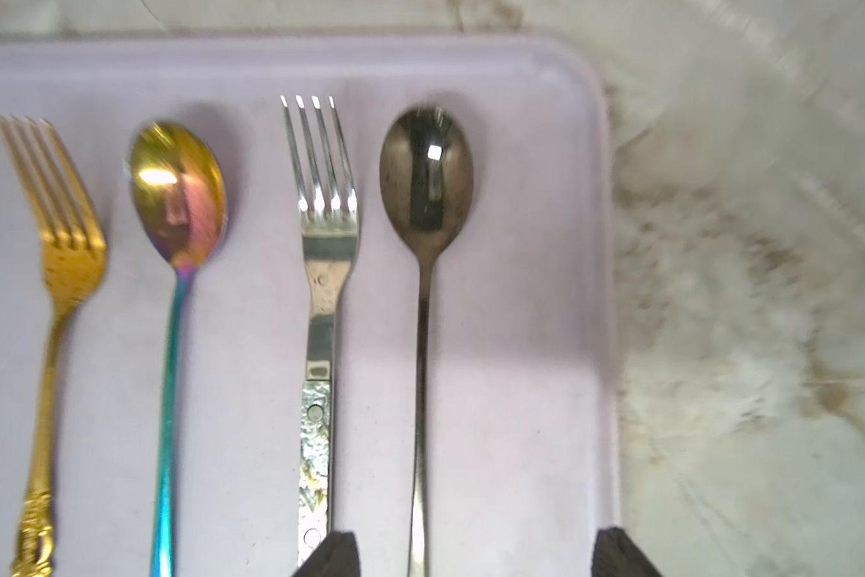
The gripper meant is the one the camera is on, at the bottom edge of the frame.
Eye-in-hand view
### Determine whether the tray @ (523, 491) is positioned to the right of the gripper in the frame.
yep

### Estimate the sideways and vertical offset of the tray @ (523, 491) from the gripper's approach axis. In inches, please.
right: 0.7, then down: 2.3

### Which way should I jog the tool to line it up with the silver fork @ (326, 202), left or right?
left

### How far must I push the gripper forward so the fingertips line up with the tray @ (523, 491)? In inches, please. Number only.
2.7

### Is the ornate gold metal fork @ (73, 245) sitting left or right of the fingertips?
left

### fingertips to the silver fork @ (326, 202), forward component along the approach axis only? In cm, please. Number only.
12.3

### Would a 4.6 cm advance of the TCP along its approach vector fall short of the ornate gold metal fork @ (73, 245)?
yep

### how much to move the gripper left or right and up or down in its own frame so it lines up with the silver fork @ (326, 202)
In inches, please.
left: 2.6, then up: 1.6

